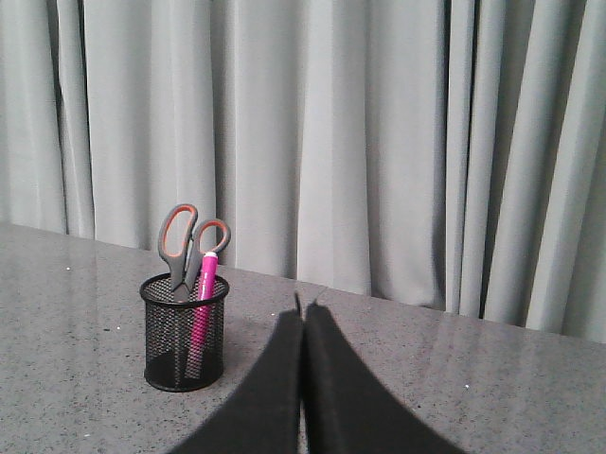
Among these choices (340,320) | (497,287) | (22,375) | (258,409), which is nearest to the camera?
(258,409)

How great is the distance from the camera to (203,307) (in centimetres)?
46.0

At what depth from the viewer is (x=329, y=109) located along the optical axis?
2.304 feet

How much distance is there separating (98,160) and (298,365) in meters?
0.881

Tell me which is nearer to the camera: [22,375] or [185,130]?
[22,375]

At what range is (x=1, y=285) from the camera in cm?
68.6

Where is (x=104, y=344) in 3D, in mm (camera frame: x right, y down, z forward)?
(-235, 149, 544)

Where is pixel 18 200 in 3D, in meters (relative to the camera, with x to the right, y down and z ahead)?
(-0.614, -0.036, 0.998)

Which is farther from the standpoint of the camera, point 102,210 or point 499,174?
point 102,210

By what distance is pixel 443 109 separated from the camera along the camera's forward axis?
0.681 metres

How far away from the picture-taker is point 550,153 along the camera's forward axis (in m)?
0.651

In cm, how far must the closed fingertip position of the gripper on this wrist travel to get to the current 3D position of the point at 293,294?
60.9

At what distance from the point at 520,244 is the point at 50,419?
2.011 ft

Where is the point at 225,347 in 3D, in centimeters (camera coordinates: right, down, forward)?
(-9.6, 15.6, 55.4)

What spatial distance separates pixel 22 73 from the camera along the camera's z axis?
0.893 meters

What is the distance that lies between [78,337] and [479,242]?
0.554 metres

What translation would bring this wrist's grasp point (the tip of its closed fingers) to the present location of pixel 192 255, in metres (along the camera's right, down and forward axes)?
(-0.130, 0.012, 0.412)

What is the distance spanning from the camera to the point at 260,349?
0.557m

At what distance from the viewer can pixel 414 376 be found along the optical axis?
0.518 m

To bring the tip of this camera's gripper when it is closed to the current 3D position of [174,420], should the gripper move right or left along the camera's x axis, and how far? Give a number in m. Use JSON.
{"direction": "left", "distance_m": 0.120}

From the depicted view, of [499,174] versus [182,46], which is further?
[182,46]

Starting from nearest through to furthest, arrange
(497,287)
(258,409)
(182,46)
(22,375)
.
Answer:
1. (258,409)
2. (22,375)
3. (497,287)
4. (182,46)

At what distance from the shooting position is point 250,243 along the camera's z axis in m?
0.803

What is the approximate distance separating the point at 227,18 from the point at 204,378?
1.848ft

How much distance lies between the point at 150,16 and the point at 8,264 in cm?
48.0

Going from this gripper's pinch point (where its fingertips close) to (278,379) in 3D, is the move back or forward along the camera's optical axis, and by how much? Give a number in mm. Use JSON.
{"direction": "back", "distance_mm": 37}

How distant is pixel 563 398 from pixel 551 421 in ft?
0.167
